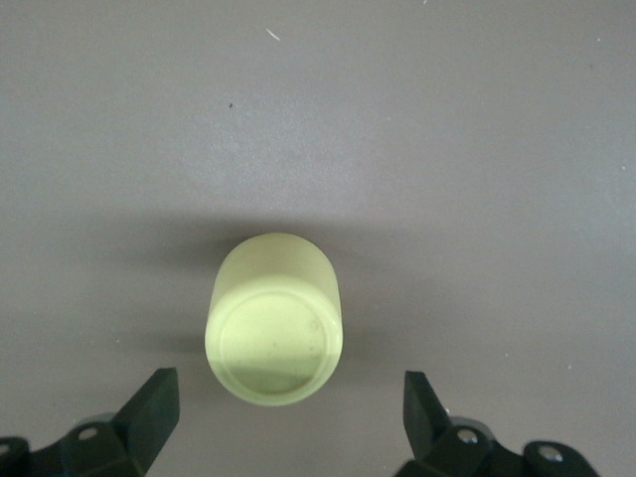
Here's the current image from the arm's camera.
The left/right gap between the gripper fingers and the upside-down yellow cup measures 0.7 centimetres left.
